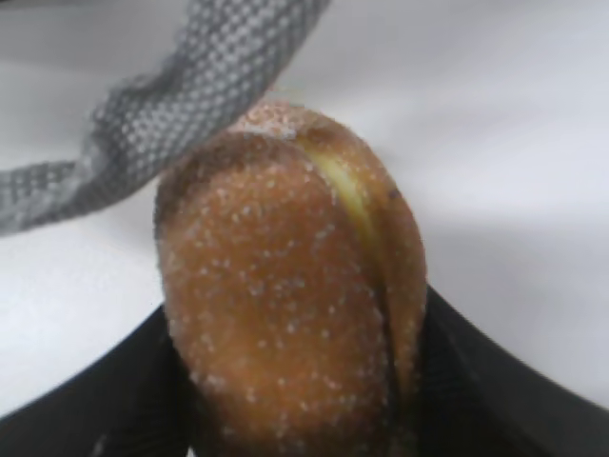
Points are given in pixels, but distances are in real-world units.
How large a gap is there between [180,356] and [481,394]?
0.051m

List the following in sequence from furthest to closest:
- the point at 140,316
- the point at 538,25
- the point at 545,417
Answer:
the point at 538,25 → the point at 140,316 → the point at 545,417

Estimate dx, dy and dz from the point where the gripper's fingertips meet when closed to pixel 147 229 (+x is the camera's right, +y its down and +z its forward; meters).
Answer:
(-0.053, -0.019, 0.037)

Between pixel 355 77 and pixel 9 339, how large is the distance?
0.478 feet

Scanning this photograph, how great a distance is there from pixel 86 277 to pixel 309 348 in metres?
0.105

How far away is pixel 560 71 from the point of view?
7.35 inches

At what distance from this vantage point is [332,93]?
0.174 m

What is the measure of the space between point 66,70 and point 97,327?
9.0 centimetres

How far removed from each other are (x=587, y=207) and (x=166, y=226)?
0.518 feet

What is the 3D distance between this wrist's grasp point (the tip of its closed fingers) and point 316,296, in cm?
4.6

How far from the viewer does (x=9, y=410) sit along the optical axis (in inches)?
5.63

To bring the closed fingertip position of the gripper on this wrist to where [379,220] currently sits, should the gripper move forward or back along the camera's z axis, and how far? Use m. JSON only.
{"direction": "back", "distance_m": 0.031}

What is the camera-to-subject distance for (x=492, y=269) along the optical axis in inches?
6.58

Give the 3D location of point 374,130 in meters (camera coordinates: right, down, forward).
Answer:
(0.025, -0.030, 0.172)

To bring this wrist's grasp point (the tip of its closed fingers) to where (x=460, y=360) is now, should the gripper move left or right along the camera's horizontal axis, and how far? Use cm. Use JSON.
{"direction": "right", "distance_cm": 2.7}

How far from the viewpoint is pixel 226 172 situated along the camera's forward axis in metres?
0.083

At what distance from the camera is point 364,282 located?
3.19 inches

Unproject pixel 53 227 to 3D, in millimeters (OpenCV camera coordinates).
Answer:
(-83, 5, 155)

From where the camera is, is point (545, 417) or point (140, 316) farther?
point (140, 316)

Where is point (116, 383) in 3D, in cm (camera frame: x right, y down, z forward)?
(-3.0, 2.7, 7.3)

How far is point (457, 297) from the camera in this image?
0.164m

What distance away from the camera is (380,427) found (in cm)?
8.3

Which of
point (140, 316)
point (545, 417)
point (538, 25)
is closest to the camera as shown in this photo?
point (545, 417)

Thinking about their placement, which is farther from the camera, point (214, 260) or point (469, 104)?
point (469, 104)

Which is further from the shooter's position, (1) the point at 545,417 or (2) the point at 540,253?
(2) the point at 540,253

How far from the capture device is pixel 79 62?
0.167 m

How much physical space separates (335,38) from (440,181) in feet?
0.219
